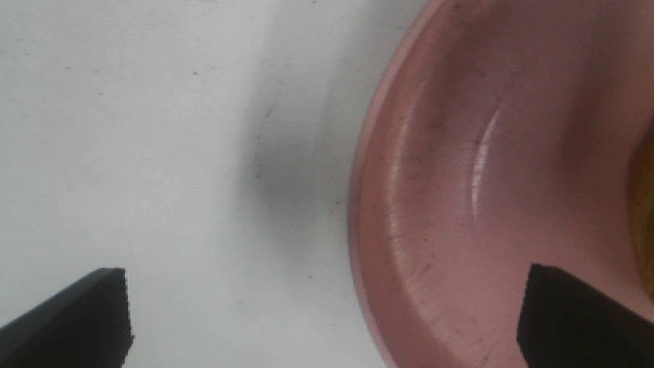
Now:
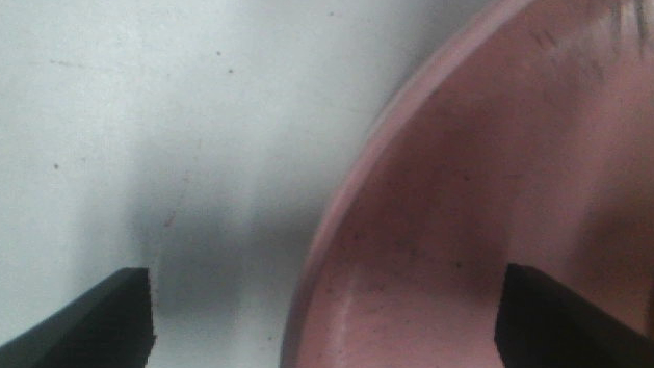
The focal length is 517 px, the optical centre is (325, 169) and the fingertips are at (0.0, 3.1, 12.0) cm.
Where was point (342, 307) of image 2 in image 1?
[390, 172]
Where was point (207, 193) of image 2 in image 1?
[294, 93]
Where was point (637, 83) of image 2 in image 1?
out of view
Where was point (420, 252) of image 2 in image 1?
[447, 131]
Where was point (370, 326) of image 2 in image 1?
[411, 189]
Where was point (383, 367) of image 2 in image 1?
[421, 222]
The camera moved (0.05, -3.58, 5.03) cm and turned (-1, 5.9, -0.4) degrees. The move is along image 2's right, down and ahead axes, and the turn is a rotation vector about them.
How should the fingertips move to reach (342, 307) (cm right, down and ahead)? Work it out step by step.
Same point in image 1: (390, 172)
Lens distortion: small
Without the rotation = (390, 172) rotated by (1, -5.9, 0.4) degrees = (336, 163)
Parallax in y = 163 - 307 = -144 px
Pixels from centre = 163 - 169 = -6 px
Depth = (focal length · move down - pixels from centre · move ahead) / parallax = (517 · (-3.58) - (-6) · 5.03) / (-144) = (-1850.86 - (-30.18)) / (-144) = -1820.68 / (-144) = 12.6 cm
Right of the camera = (x - centre x) · depth / focal length = (342 - 325) · 12.6 / 517 = 0.4 cm
Down from the camera = (y - centre y) · depth / focal length = (307 - 169) · 12.6 / 517 = 3.4 cm
Offset = (right, down, depth) - fingertips = (0.4, 3.4, 12.6) - (0.0, 3.1, 12.0) = (0.4, 0.3, 0.6) cm
Would the fingertips close on that exact spot? yes
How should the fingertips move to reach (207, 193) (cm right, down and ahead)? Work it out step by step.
Same point in image 1: (294, 93)
Lens distortion: small
Without the rotation = (294, 93) rotated by (1, -5.9, 0.4) degrees = (240, 82)
Parallax in y = 82 - 193 = -111 px
Pixels from centre = 82 - 169 = -87 px
Depth = (focal length · move down - pixels from centre · move ahead) / parallax = (517 · (-3.58) - (-87) · 5.03) / (-111) = (-1850.86 - (-437.61)) / (-111) = -1413.25 / (-111) = 12.7 cm
Right of the camera = (x - centre x) · depth / focal length = (207 - 325) · 12.7 / 517 = -2.9 cm
Down from the camera = (y - centre y) · depth / focal length = (193 - 169) · 12.7 / 517 = 0.6 cm
Offset = (right, down, depth) - fingertips = (-2.9, 0.6, 12.7) - (0.0, 3.1, 12.0) = (-2.9, -2.5, 0.7) cm
Would the fingertips close on that exact spot? no
